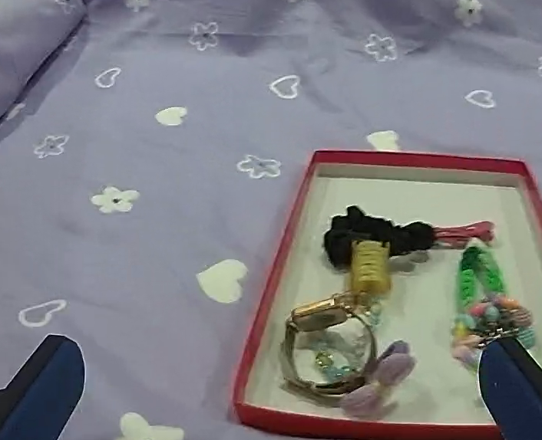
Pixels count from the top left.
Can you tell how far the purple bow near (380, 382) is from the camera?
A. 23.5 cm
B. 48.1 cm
A
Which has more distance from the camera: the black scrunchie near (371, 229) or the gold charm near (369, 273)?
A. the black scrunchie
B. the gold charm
A
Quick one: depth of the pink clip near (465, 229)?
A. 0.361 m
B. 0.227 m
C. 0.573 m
A
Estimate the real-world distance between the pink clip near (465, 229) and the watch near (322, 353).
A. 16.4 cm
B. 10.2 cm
A
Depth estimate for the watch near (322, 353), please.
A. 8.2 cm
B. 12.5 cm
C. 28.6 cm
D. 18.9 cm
C
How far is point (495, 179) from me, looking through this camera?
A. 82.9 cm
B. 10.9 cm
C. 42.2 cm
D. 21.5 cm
C
